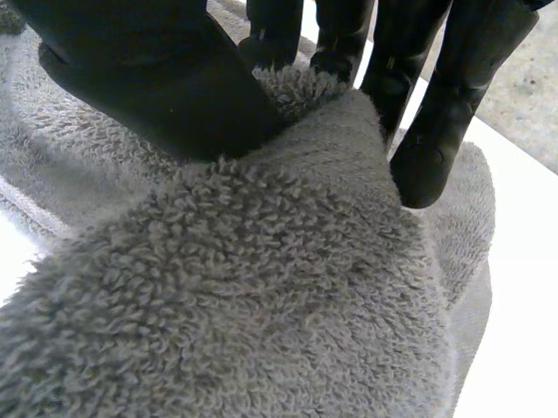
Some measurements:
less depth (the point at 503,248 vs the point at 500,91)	the point at 503,248
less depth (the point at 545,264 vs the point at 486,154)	the point at 545,264
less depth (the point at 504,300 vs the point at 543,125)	the point at 504,300
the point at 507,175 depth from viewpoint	487 millimetres
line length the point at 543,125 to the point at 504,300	306 millimetres
